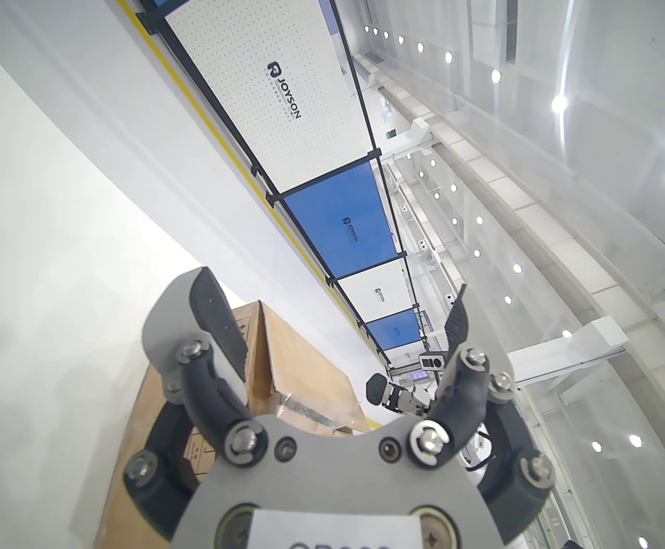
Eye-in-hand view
Please tell me the depth of the spot at pixel (231,8) as seen from the camera. [m] It's roughly 1.49 m from the lens.
For this image, is the camera closer to the spot at pixel (292,274) or not, when compared with the spot at pixel (411,317)? Reply YES or NO. YES.
Estimate how far from the lens the spot at pixel (81,456) is. [m] 0.21 m.
